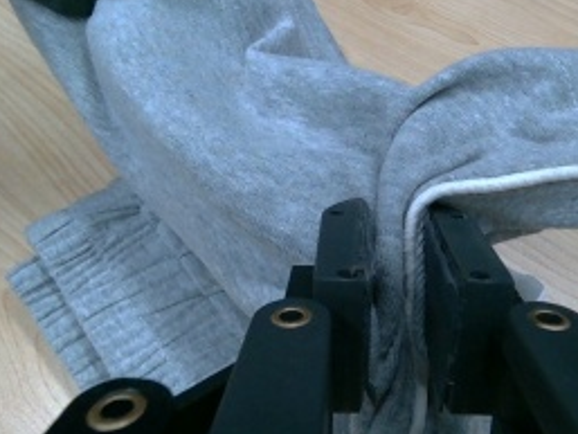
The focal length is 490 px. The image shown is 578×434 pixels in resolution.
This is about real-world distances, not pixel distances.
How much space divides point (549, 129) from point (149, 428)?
94mm

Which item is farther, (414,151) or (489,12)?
(489,12)

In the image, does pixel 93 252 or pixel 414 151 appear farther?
pixel 93 252

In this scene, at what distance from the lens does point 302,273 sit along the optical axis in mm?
91

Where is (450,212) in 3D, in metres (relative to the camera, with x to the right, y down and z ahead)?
(0.033, -0.001, 0.096)

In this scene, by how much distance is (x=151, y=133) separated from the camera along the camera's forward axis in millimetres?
134

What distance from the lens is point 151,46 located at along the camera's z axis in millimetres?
156

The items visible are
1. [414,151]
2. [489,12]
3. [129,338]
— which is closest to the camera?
[414,151]

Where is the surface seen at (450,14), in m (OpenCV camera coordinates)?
(0.107, -0.134, 0.314)

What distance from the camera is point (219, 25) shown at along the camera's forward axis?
0.535 feet

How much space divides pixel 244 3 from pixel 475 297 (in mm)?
130

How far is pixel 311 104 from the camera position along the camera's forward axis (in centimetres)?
13.6

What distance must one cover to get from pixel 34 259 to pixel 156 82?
129 millimetres

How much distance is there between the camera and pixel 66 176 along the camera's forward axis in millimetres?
280

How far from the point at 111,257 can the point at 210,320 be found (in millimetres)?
55

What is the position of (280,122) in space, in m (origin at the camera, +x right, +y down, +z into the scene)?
(-0.002, -0.026, 0.139)

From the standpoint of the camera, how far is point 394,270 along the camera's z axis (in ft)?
0.33

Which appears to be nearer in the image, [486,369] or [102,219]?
[486,369]

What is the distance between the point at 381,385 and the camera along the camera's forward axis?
94 mm

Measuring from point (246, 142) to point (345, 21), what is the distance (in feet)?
0.74

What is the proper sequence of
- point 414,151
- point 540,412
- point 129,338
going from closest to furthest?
point 540,412 < point 414,151 < point 129,338

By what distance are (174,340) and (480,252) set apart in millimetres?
154

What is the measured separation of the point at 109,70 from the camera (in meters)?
0.15
